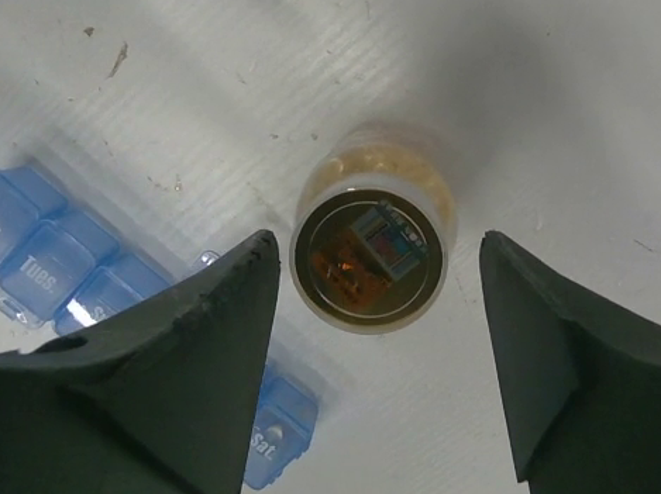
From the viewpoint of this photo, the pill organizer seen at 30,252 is 0.216 metres away.
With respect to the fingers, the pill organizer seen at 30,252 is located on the left.
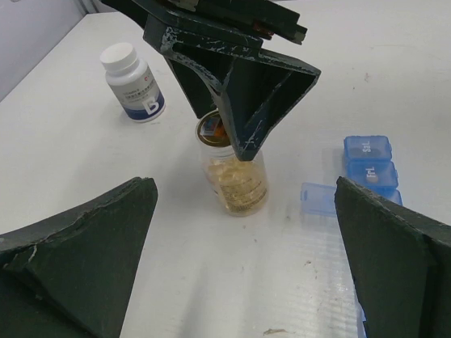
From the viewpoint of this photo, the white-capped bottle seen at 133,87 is 0.356 metres away.
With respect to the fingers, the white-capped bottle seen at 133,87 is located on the left.
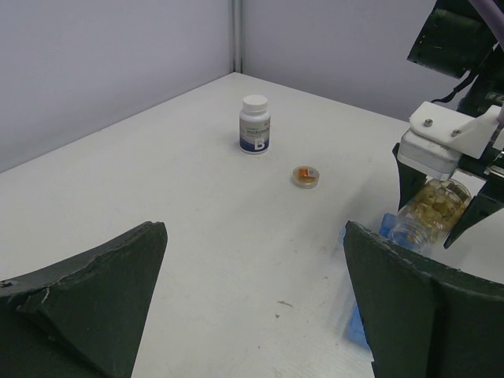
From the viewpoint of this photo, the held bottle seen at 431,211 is 0.322 metres away.
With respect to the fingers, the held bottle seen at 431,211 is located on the right.
